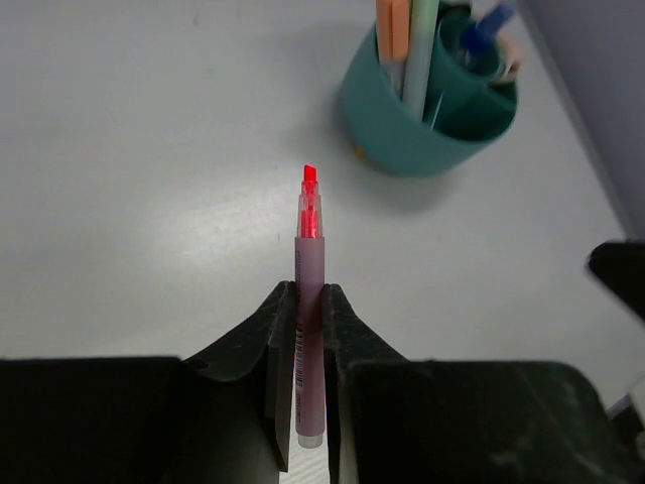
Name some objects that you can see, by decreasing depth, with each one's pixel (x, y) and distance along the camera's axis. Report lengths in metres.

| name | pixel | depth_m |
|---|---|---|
| teal pen holder | [464, 114] | 0.363 |
| blue marker | [479, 37] | 0.296 |
| light green pen | [414, 55] | 0.293 |
| orange highlighter | [393, 16] | 0.275 |

